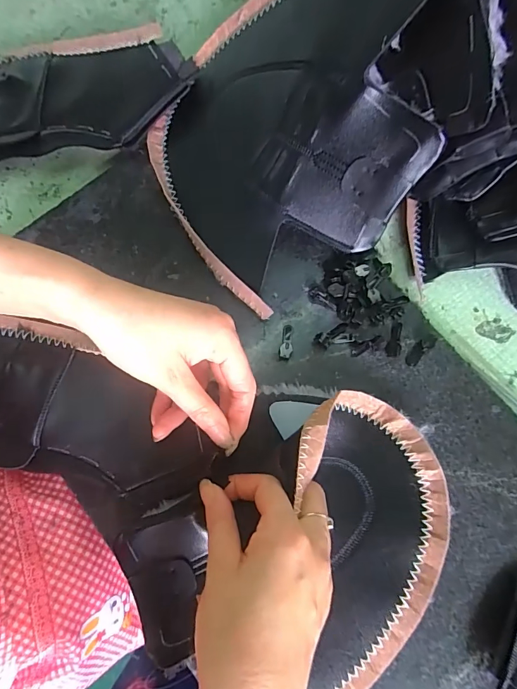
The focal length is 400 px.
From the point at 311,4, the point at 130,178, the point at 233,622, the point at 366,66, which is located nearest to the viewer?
the point at 233,622

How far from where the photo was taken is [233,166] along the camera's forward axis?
331 millimetres

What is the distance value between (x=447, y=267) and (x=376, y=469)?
0.18 metres

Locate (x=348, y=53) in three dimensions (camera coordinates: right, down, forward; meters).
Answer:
(0.055, -0.186, 0.281)

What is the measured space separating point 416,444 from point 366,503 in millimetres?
54

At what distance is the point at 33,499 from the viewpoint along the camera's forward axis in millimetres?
312

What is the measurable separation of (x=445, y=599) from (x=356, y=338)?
0.19m

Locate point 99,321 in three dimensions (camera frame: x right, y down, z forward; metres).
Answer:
(-0.092, -0.012, 0.222)

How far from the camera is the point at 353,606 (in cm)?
26.5

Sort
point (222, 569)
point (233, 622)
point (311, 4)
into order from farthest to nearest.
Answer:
1. point (311, 4)
2. point (222, 569)
3. point (233, 622)

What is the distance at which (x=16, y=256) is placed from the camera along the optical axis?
0.22 m

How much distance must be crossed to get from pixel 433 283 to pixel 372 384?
114 millimetres

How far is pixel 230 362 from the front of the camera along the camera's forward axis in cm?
24.7

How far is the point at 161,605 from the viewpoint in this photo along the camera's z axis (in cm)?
25.6

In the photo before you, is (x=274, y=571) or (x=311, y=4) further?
(x=311, y=4)

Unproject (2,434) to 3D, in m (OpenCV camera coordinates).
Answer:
(-0.192, 0.068, 0.278)

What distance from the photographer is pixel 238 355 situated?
0.25 m

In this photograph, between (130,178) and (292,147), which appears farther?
(130,178)

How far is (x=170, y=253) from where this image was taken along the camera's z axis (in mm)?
336

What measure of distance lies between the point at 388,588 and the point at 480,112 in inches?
11.94

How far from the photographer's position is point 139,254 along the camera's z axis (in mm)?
336

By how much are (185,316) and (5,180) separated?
0.28 meters

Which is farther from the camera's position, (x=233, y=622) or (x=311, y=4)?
(x=311, y=4)
